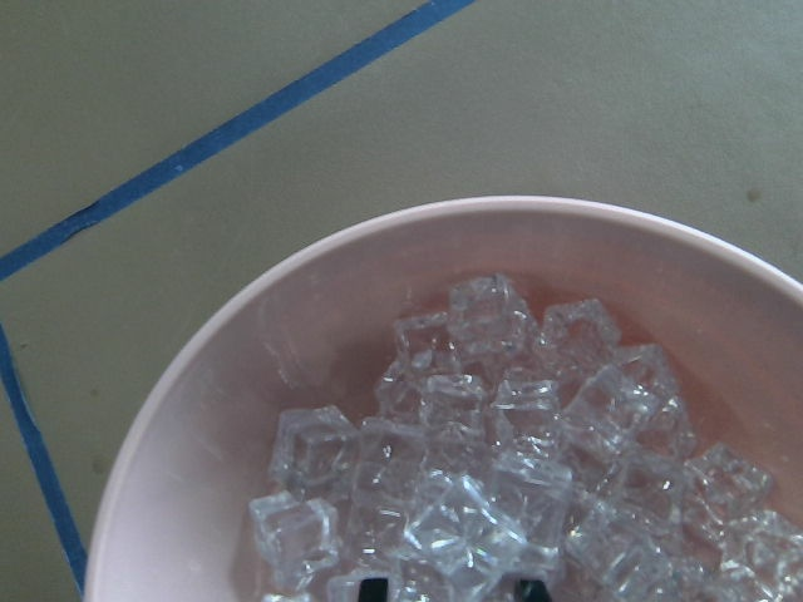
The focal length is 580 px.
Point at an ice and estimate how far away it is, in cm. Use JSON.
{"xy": [296, 532], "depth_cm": 19.0}
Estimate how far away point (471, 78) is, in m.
0.235
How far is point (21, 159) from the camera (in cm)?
27.0
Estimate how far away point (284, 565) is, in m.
0.189
